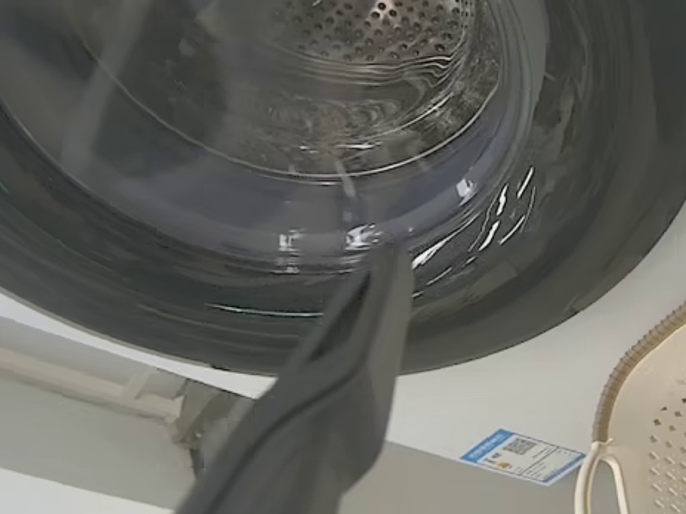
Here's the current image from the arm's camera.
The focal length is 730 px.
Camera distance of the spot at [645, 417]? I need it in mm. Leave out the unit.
522

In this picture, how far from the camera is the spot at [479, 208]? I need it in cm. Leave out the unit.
45.1

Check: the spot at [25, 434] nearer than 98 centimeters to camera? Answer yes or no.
No

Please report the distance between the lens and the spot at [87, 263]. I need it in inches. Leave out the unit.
20.2

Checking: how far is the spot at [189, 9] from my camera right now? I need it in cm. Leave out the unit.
42.7

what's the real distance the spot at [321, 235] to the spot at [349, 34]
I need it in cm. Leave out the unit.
14.5

